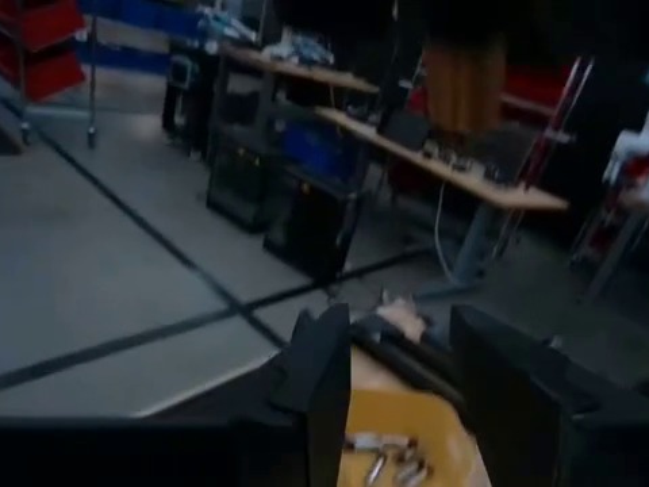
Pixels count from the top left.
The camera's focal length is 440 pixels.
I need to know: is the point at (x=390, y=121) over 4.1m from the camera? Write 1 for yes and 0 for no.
0
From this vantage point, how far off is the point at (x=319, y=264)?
The range from the camera to the point at (x=319, y=264) is 2.50m.
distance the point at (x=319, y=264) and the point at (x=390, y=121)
A string stretched from the point at (x=319, y=264) to the point at (x=390, y=121) would measure 1.08m.
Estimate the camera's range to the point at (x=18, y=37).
Measured from the camera, the point at (x=18, y=37) is 2.93m away.
